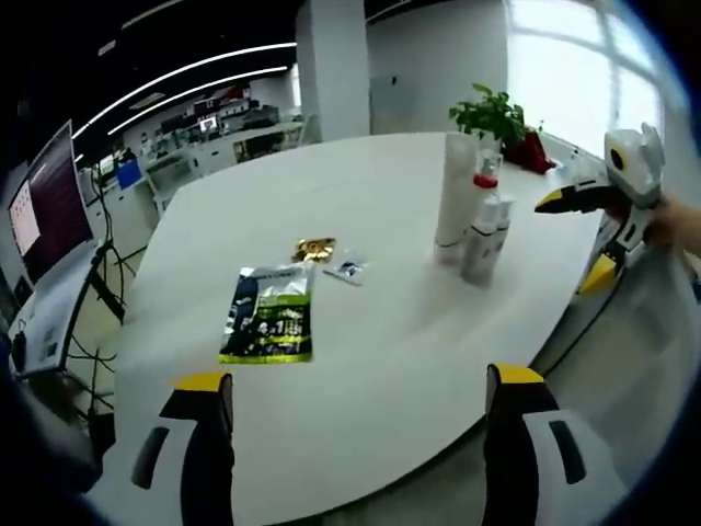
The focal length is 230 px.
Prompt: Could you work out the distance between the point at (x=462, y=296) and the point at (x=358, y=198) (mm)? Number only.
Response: 329

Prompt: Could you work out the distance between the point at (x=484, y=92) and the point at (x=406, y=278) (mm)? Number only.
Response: 1076

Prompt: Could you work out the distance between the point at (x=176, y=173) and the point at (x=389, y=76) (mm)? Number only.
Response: 3083

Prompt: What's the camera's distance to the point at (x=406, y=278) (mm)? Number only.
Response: 316

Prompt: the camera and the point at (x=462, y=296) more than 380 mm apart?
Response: No

